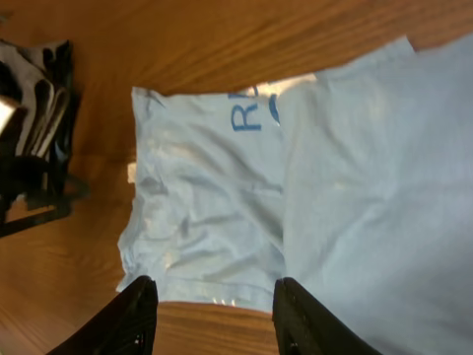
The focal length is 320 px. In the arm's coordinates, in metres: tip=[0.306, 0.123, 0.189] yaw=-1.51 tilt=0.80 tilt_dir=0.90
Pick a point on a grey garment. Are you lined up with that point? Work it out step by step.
Grey garment: at (408, 221)
Where the gripper would land if lowered straight down: (367, 236)
Error right in the image ≈ 0.029 m
Error up in the image ≈ 0.013 m
Image right, in the arm's axes = (cos(yaw), sin(yaw)) = (cos(-1.51), sin(-1.51)) = (0.061, -0.998)
Image up, in the arm's axes = (-sin(yaw), cos(yaw)) = (0.998, 0.061)
Move = error right × image right + error up × image up = 0.029 × (0.061, -0.998) + 0.013 × (0.998, 0.061) = (0.015, -0.028) m
Target = tip + move = (0.306, 0.123) + (0.015, -0.028) = (0.321, 0.095) m
Length of the move = √(0.015² + (-0.028)²) = 0.032 m
Lined up (within 0.02 m)? 0.032 ≥ 0.02, so no
